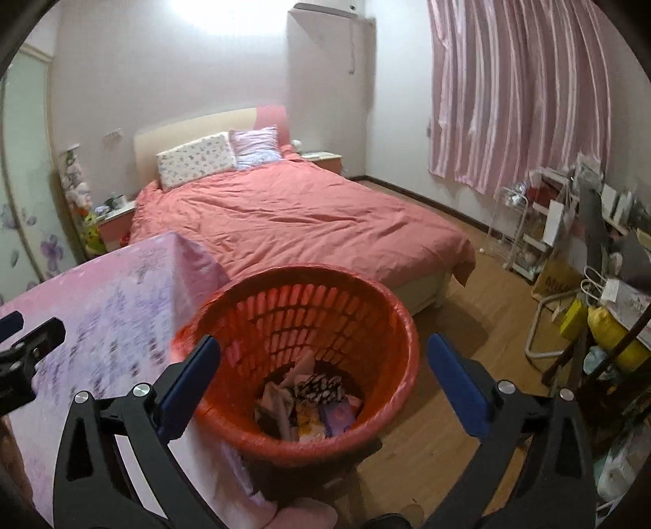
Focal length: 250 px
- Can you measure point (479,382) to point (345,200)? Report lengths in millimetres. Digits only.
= 1257
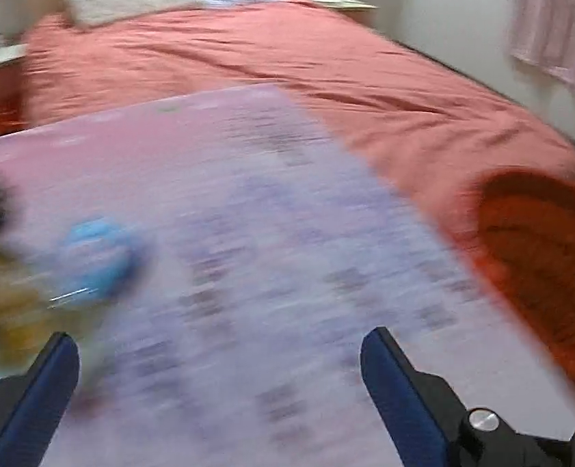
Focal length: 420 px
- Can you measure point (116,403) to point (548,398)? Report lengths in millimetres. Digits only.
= 246
